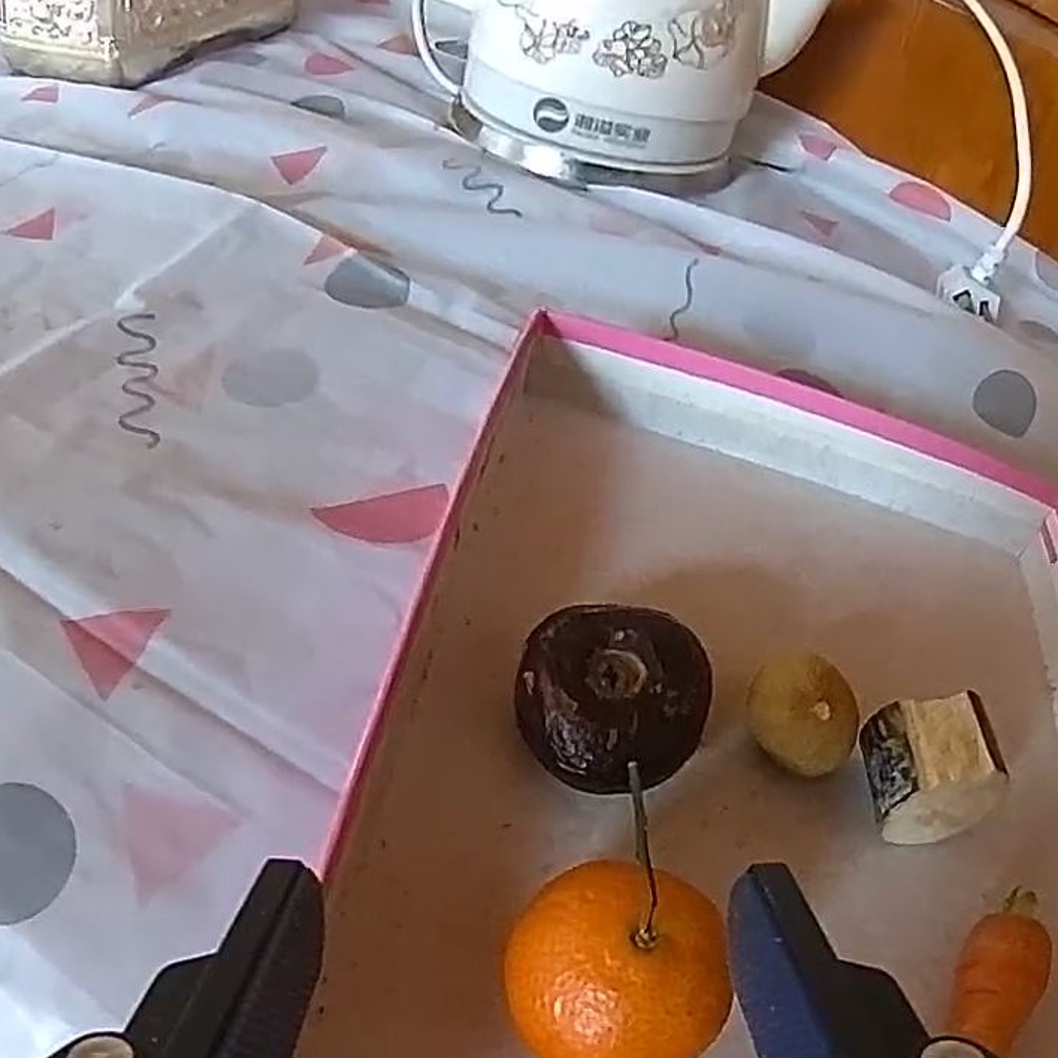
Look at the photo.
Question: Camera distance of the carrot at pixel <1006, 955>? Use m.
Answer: 0.171 metres

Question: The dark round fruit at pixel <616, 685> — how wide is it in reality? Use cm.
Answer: 4.1 centimetres

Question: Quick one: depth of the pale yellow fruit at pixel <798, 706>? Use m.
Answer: 0.199 metres

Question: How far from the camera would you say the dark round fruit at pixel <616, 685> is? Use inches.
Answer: 7.4 inches

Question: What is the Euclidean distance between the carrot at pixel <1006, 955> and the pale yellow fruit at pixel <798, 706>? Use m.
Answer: 0.074 metres

